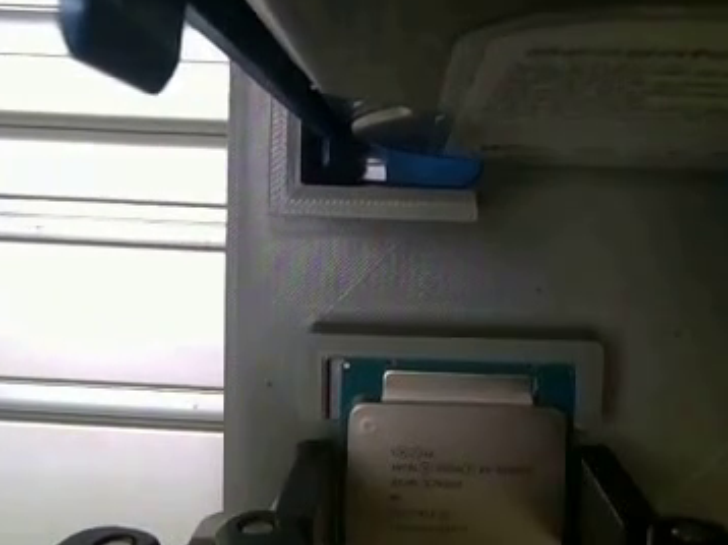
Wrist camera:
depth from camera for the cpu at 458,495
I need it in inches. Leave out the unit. 6.0
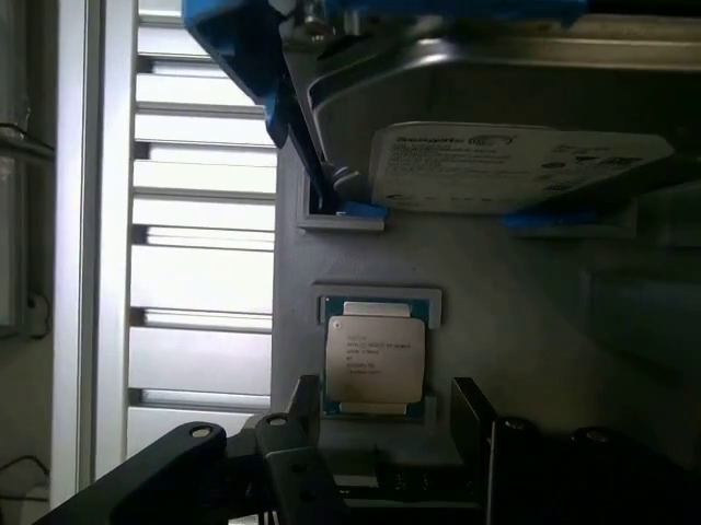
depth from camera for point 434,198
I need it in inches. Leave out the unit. 6.1
